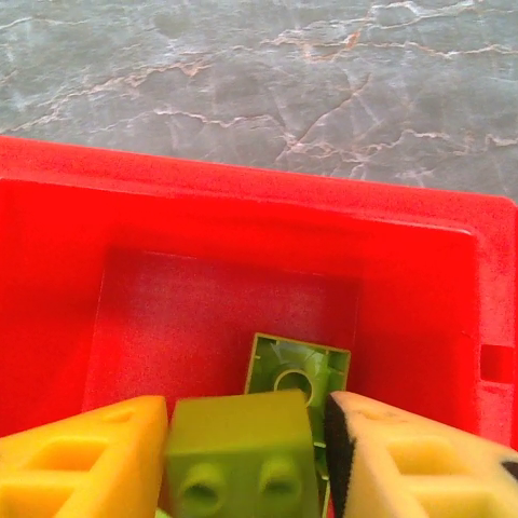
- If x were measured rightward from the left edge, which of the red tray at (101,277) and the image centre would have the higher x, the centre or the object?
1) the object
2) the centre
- 2) the centre
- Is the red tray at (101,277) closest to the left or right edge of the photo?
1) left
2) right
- 1) left
